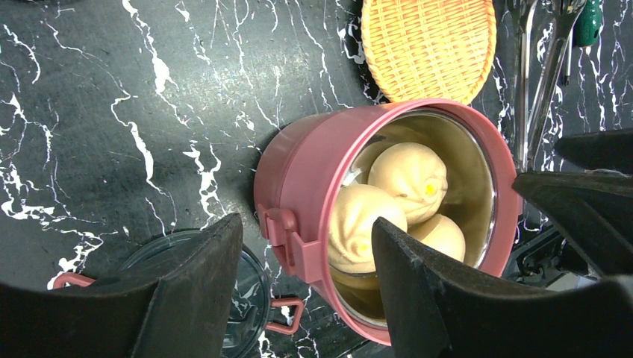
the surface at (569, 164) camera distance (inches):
19
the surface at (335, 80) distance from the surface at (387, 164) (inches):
6
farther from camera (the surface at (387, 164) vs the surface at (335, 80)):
surface at (335, 80)
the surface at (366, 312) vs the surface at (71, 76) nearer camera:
surface at (366, 312)
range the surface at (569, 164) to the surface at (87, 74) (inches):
24
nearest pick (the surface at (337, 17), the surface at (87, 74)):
surface at (87, 74)
